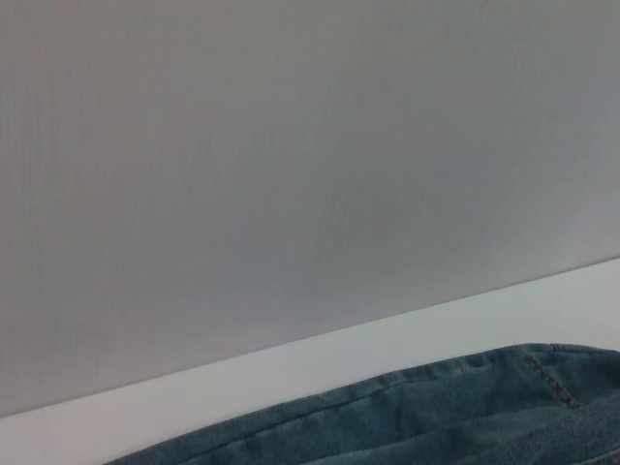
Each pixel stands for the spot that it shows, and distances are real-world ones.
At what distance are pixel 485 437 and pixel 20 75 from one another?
0.29 meters

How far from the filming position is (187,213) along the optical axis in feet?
0.96

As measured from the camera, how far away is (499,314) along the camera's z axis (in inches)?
18.56

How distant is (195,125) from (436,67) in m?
0.14

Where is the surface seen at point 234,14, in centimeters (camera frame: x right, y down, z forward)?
(-2.9, -9.2, 24.8)

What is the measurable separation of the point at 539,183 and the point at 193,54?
0.29 meters

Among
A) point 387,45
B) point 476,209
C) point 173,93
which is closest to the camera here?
point 173,93

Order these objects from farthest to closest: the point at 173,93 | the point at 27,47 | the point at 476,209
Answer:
the point at 476,209 → the point at 173,93 → the point at 27,47

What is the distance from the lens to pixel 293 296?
36.9 centimetres

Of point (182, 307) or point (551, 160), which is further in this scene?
point (551, 160)

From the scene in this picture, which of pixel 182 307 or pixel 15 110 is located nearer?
pixel 15 110

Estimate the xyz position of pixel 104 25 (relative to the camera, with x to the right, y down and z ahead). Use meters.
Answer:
(-0.075, -0.079, 0.225)

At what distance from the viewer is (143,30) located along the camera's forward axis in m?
0.23

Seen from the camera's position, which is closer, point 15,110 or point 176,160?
point 15,110

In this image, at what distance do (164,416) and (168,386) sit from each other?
23 mm

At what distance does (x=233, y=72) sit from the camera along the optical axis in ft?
0.86

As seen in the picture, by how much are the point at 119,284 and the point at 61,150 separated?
0.260 ft

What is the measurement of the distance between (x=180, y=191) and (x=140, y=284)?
56mm

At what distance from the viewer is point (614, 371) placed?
1.397 feet

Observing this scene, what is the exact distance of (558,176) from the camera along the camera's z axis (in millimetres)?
447

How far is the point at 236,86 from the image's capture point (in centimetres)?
26.7

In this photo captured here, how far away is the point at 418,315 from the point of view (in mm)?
450

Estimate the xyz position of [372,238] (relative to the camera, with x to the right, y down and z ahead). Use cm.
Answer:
(4.4, 0.2, 37.6)
